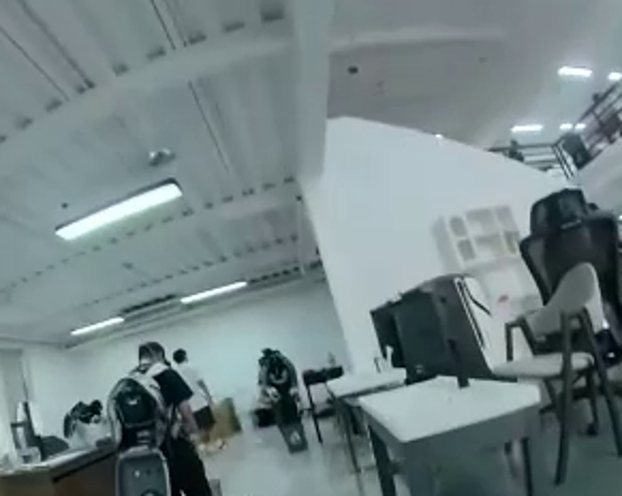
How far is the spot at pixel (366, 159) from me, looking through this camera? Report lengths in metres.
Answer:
3.96 metres.
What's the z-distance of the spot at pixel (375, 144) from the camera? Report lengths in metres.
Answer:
4.11 metres.
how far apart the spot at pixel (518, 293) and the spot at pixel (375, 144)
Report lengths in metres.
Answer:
2.38 metres.
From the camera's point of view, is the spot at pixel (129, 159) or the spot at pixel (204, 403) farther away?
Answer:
The spot at pixel (204, 403).
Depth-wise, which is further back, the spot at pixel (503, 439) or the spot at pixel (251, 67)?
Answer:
The spot at pixel (251, 67).
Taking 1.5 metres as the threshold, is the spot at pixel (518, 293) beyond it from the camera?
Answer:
Yes.
